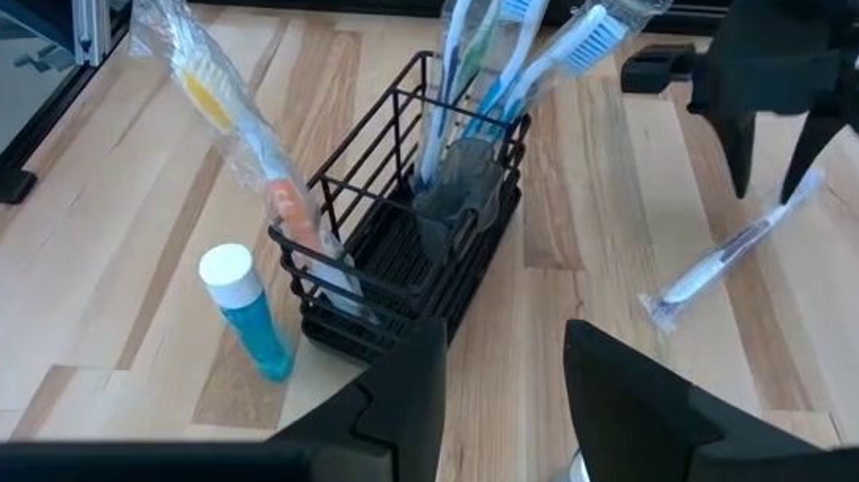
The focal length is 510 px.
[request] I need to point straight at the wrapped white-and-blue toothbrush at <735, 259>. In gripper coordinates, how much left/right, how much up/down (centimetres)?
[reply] 17.4 to the right, 6.7 down
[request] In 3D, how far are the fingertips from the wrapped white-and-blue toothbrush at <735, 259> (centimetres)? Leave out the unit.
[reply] 28.8
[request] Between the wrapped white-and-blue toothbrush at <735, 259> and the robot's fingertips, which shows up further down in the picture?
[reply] the robot's fingertips
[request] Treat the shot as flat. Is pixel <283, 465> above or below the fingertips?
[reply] below
